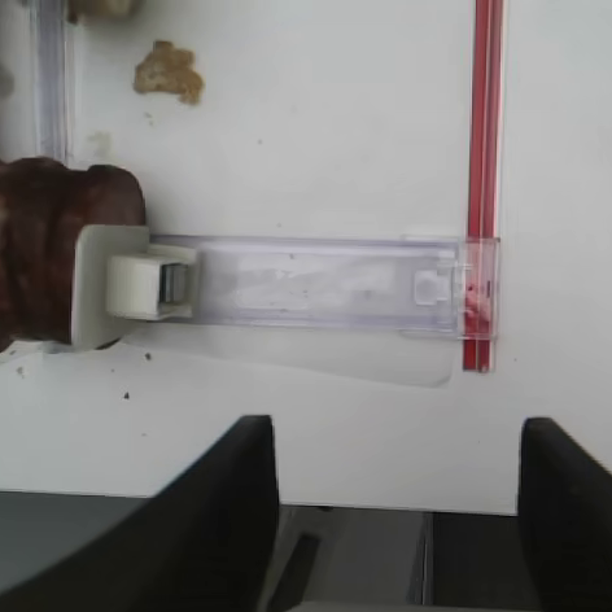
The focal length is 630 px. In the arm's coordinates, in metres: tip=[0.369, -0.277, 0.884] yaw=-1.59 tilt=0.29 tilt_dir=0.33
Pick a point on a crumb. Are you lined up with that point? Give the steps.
Crumb: pixel (166, 70)
Going straight down, the gripper lands at: (429, 343)
Error right in the picture ≈ -0.100 m
Error up in the picture ≈ 0.102 m
Picture right, in the arm's axes = (cos(yaw), sin(yaw)) = (cos(-1.59), sin(-1.59)) = (-0.019, -1.000)
Picture up, in the arm's axes = (-sin(yaw), cos(yaw)) = (1.000, -0.019)
Move = error right × picture right + error up × picture up = -0.100 × (-0.019, -1.000) + 0.102 × (1.000, -0.019) = (0.104, 0.098) m
Goal = tip + move = (0.369, -0.277) + (0.104, 0.098) = (0.473, -0.179) m
Distance to move = √(0.104² + 0.098²) = 0.143 m
Lined up (within 0.02 m)? 0.143 ≥ 0.02, so no
